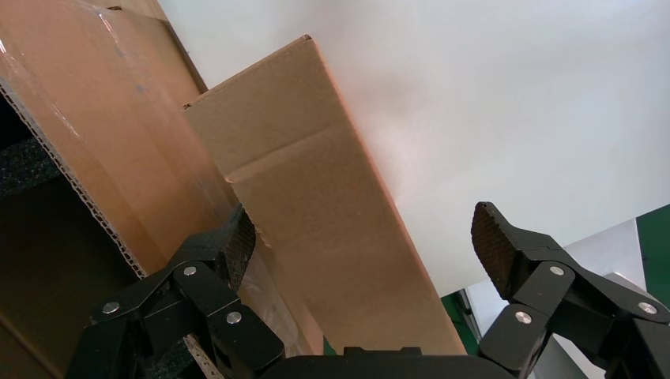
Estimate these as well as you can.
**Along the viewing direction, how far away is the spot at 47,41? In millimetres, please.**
173

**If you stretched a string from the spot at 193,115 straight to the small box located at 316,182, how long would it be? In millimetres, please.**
50

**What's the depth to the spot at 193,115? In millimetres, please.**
121

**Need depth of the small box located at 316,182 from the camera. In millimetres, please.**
127

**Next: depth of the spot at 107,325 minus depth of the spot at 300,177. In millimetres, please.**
-40

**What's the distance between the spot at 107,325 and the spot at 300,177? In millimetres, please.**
72

